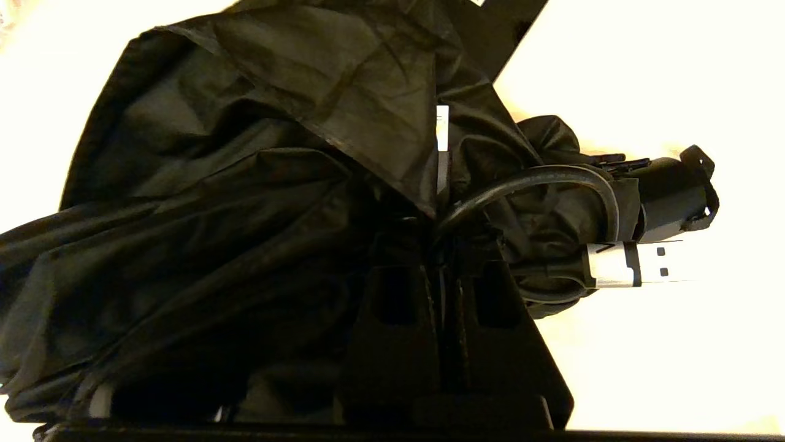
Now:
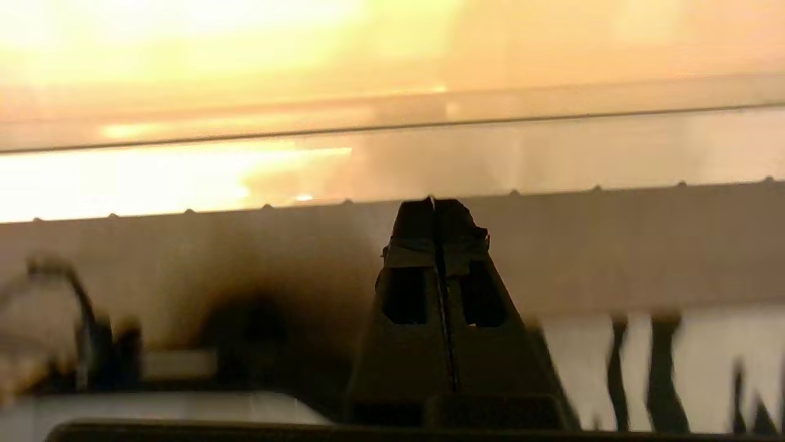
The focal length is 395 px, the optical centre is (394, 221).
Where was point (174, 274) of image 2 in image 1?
out of view
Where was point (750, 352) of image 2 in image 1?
out of view
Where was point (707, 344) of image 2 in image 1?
out of view
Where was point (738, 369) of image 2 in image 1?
out of view
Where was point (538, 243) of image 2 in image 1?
out of view
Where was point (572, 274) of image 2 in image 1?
out of view
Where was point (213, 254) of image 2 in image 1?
out of view
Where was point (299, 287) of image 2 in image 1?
out of view
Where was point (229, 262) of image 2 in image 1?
out of view
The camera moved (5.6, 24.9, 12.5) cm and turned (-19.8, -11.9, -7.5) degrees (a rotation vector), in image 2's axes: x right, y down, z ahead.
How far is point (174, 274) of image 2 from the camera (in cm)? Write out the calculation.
Match in image 1: out of view, so can't triangulate
Estimated depth ≈ 55.2 cm
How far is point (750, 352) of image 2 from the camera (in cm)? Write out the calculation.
Match in image 1: out of view, so can't triangulate
Estimated depth ≈ 54.4 cm
